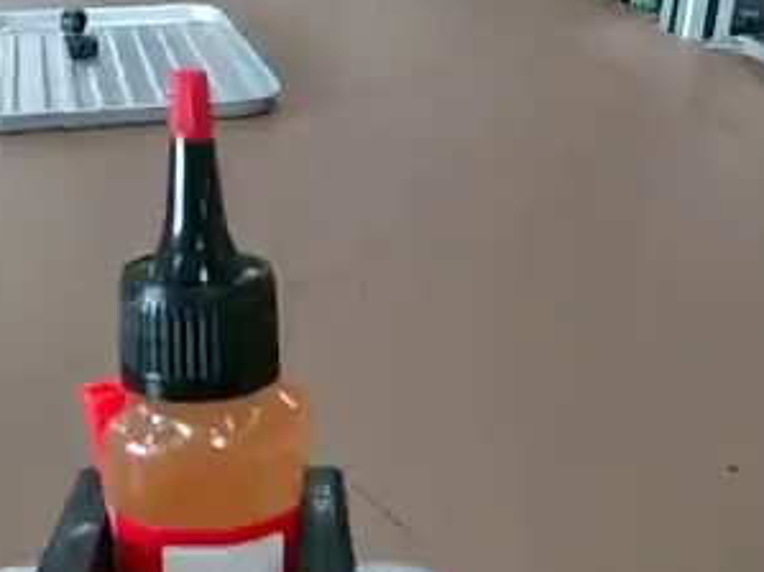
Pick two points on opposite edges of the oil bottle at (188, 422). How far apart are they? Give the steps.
Actual span ~ 2.7 cm
Opposite edges: (98, 430), (304, 413)
Apparent span = sqrt((304 - 98)**2 + (430 - 413)**2) = 207 px
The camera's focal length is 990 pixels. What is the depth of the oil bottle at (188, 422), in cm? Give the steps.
Distance from the camera = focal length * actual span / apparent span = 990 * 2.7 / 207 = 12.9 cm
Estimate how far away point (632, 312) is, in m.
0.398
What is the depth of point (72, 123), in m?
0.586
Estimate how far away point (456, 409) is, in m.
0.339
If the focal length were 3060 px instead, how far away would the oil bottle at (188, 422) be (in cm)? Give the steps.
Distance from the camera = focal length * actual span / apparent span = 3060 * 2.7 / 207 = 39.9 cm
